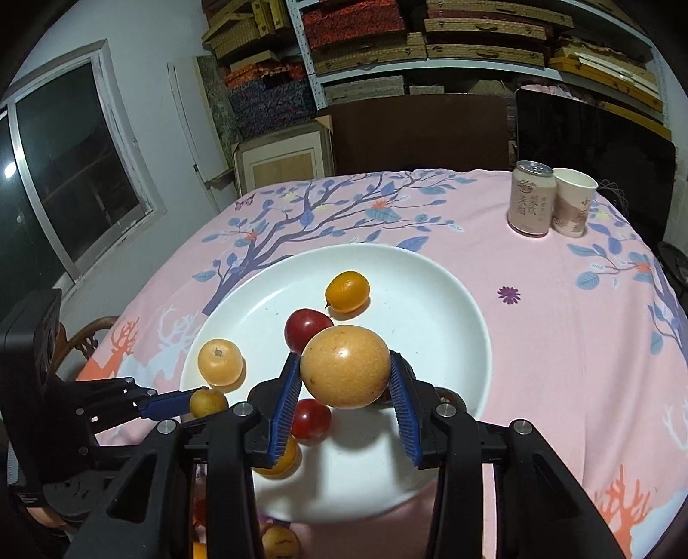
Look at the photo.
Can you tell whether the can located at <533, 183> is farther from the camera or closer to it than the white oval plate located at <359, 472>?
Farther
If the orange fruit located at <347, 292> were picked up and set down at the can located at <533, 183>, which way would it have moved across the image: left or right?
Right
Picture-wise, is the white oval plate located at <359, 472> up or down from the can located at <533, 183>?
Down
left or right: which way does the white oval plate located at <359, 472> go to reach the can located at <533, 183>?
Right
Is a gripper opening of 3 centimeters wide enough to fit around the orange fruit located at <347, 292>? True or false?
False
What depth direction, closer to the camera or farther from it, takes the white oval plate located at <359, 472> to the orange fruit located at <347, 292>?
Farther
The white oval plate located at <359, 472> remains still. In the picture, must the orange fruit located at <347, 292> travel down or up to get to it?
Down
